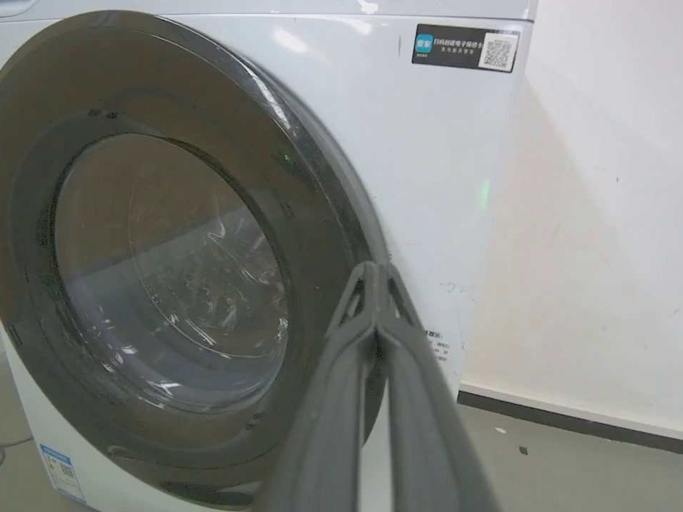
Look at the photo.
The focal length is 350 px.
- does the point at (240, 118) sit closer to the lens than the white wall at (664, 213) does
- yes
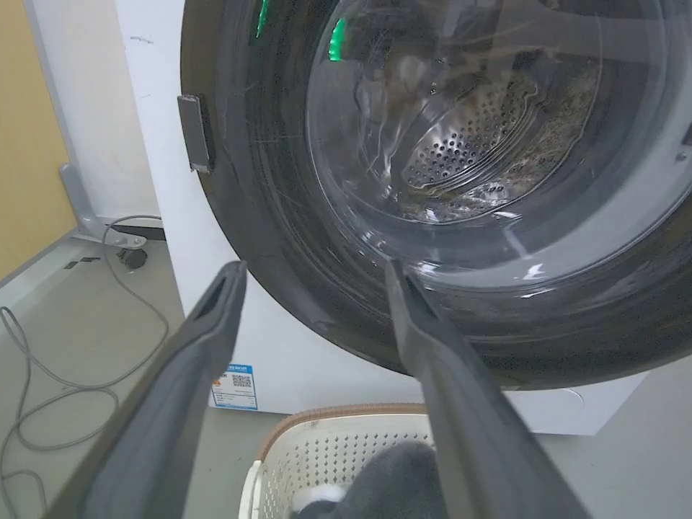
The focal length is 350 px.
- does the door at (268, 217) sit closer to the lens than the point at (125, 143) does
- yes
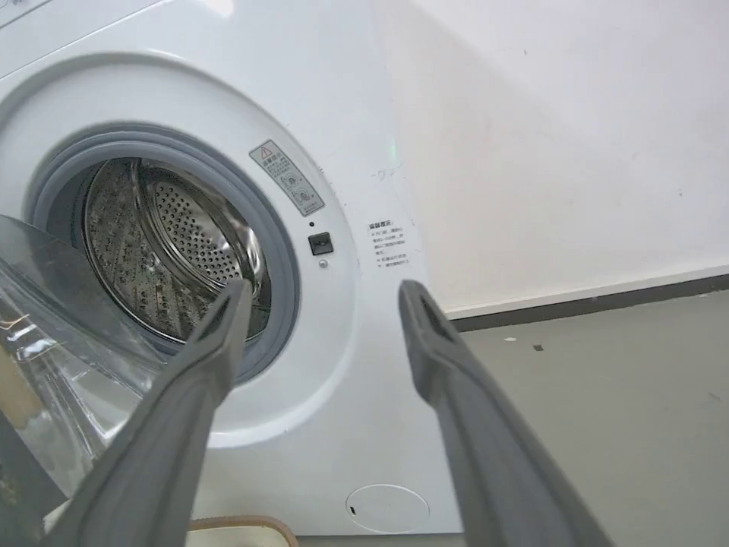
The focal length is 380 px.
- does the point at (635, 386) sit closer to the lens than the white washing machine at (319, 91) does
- no
